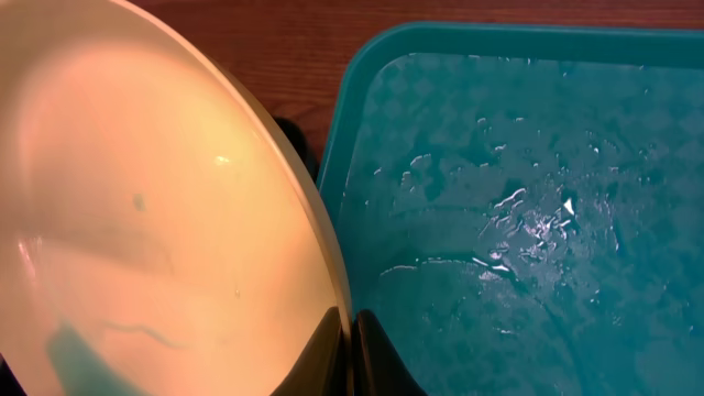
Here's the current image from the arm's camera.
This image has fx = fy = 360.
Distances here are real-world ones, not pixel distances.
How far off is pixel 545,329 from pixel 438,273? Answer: I'd say 6 cm.
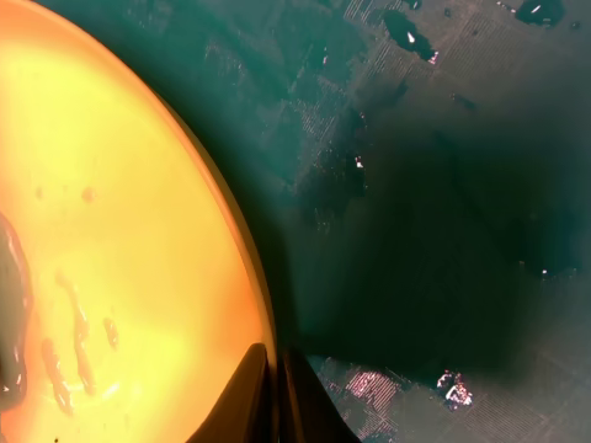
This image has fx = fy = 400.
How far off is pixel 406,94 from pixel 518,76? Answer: I'd say 2 cm.
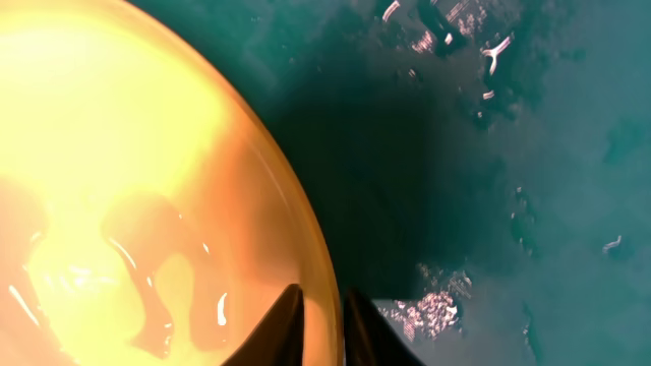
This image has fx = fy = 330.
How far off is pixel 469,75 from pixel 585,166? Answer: I'd say 4 cm.
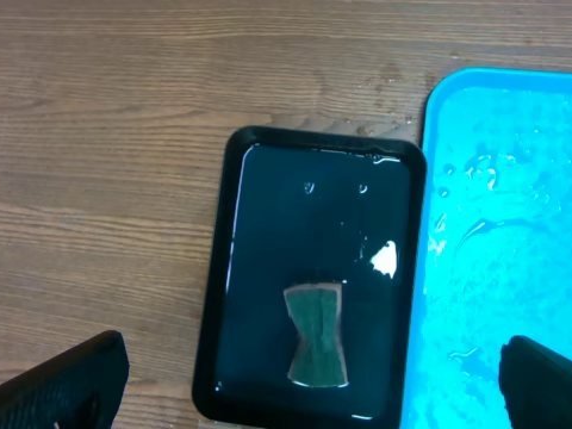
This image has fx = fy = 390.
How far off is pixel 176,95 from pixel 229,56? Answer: I'd say 7 cm.
